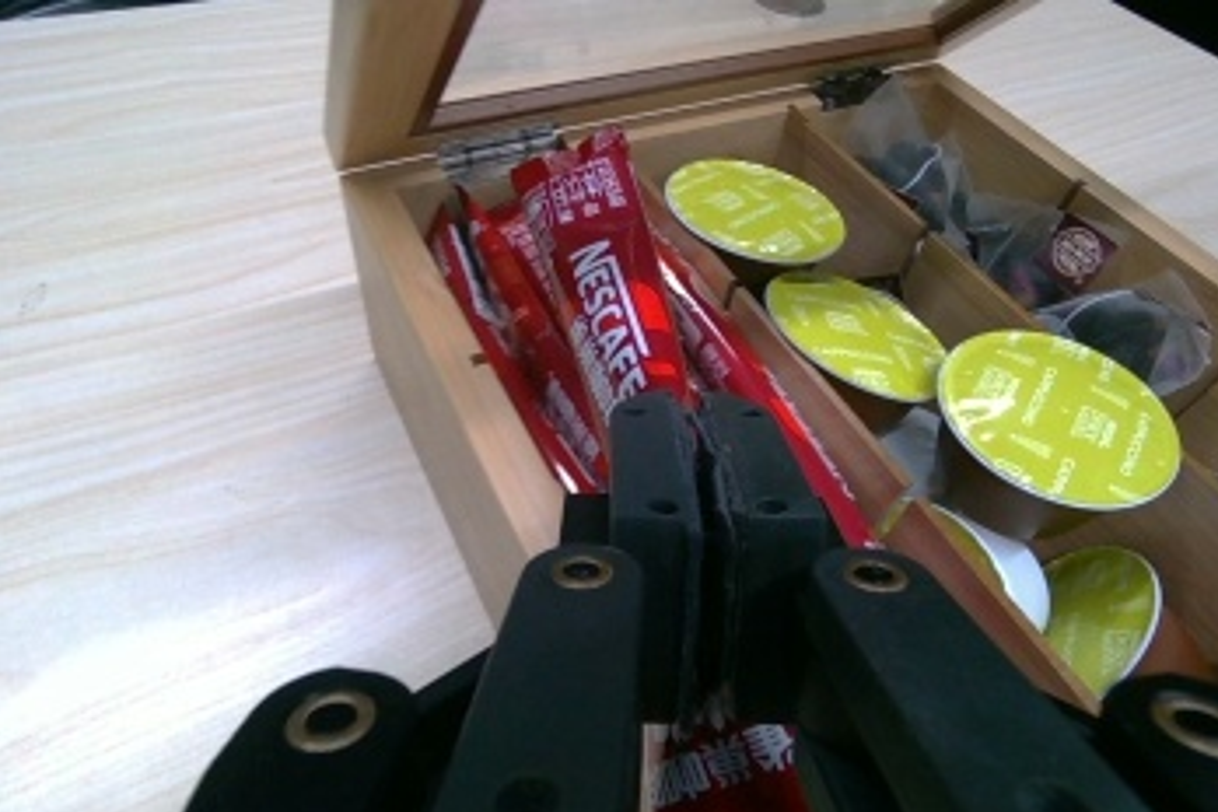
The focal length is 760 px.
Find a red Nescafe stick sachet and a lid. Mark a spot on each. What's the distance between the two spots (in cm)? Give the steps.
Red Nescafe stick sachet: at (575, 183), depth ≈ 15.8 cm
Lid: at (1051, 414), depth ≈ 17.1 cm
Gap in the image plane ≈ 11.7 cm
Depth gap = 17.1 − 15.8 = 1.3 cm
Straight-line distance = √(gap in the image plane² + depth gap²) = √(11.7² + 1.3²) = 11.8 cm
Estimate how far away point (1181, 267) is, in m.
0.227
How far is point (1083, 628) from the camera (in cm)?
17.6
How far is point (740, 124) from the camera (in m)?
0.248
